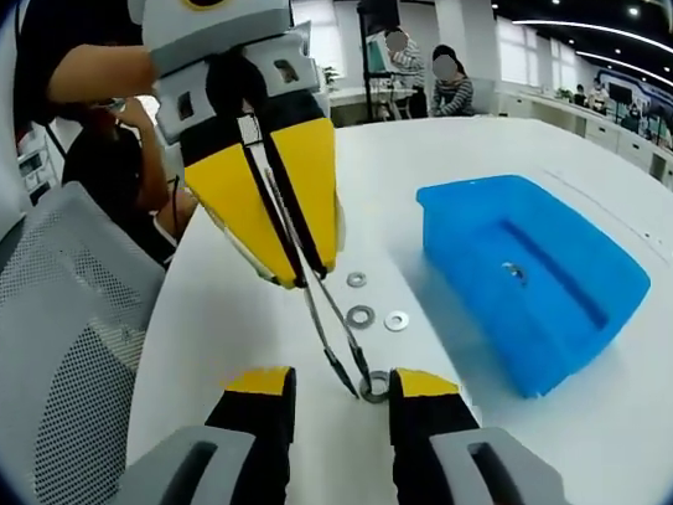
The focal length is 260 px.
The surface at (538, 98) and the blue container at (565, 308) differ in depth, and the closer of them is the blue container at (565, 308).
The washer at (378, 386) sits 129 millimeters from the camera.
When the surface at (381, 87) and the surface at (386, 341) are compared by camera distance, the farther is the surface at (381, 87).
